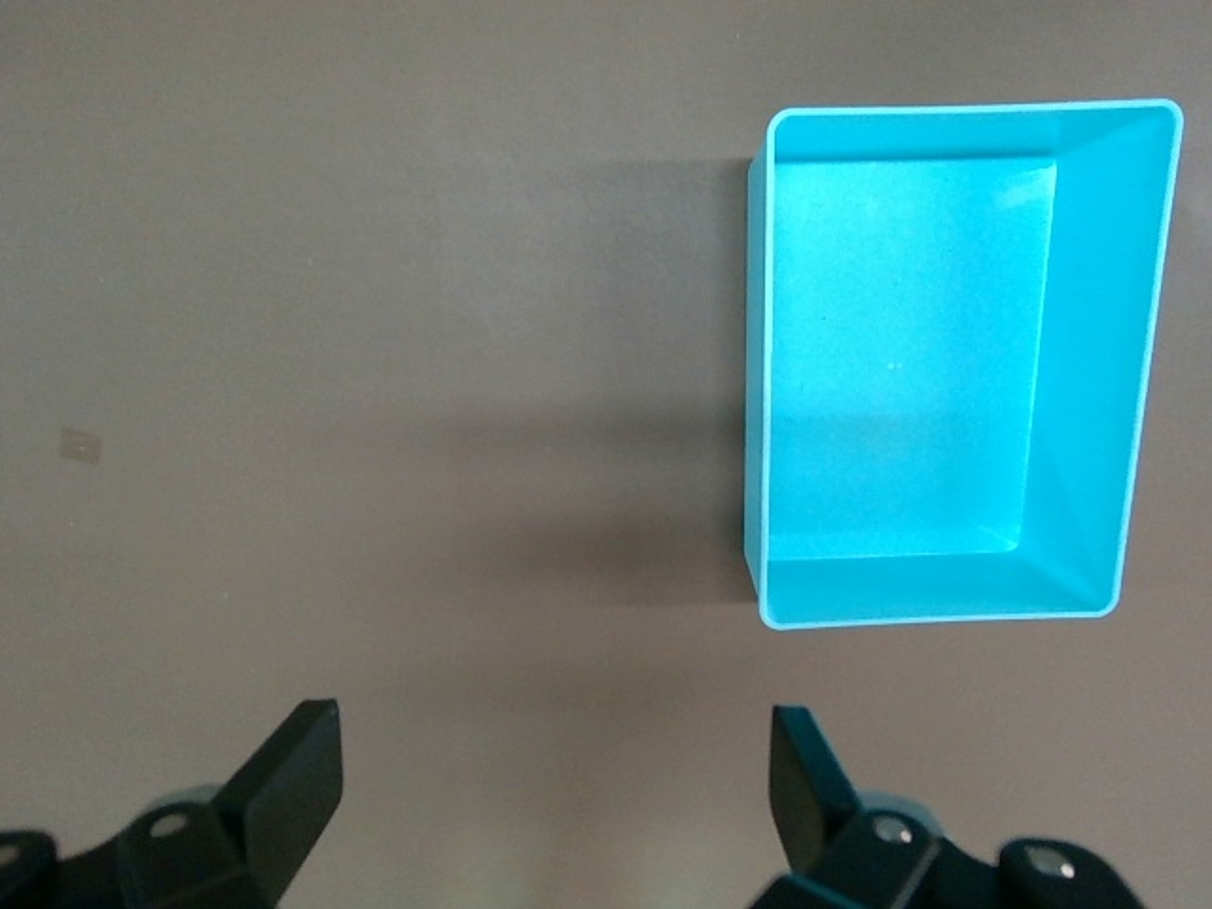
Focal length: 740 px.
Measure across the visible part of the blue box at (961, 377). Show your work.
Real size ≈ 31.7 cm
Edges: (959, 618), (965, 107)
Size in the image = √((965 - 959)² + (618 - 107)²) = 511 px
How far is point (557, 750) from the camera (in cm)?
60.9
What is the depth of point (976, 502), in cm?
56.7
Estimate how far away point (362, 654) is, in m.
0.587
